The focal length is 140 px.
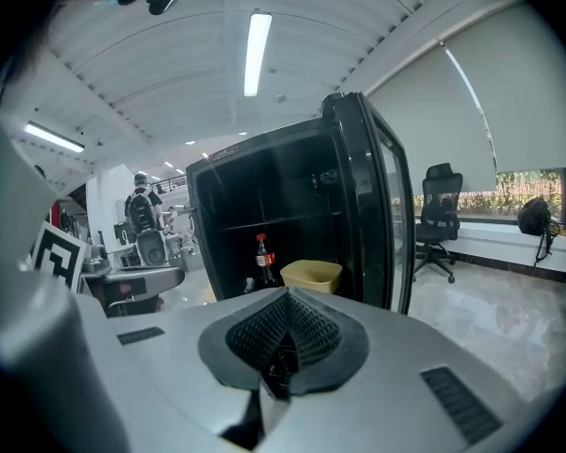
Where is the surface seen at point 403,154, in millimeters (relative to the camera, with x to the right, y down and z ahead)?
(322, -193, 280)

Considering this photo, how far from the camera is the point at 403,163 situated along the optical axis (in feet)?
0.938

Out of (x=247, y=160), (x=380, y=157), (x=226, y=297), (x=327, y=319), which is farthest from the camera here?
(x=226, y=297)

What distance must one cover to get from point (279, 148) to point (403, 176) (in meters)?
0.341

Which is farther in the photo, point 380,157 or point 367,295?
point 367,295

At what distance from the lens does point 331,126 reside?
165 millimetres

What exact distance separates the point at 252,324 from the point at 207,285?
192.0cm

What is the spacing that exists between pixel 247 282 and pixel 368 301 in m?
0.327

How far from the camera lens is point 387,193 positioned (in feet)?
0.430

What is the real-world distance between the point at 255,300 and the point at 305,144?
0.692ft

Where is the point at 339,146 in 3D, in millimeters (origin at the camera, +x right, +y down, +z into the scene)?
(77, -110, 168)

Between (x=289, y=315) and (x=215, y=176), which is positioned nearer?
(x=289, y=315)

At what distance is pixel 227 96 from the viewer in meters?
1.412

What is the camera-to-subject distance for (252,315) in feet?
0.231

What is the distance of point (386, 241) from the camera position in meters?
0.139

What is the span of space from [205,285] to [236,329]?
194.6 cm

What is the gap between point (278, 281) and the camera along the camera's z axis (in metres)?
0.419

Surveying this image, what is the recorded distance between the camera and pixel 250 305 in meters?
0.076

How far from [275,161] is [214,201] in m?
0.170

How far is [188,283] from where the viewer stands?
65.86 inches

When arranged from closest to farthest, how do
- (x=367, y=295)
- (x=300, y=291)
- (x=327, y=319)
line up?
(x=327, y=319), (x=300, y=291), (x=367, y=295)

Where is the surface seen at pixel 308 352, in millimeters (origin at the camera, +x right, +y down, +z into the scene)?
(17, 90, 80)
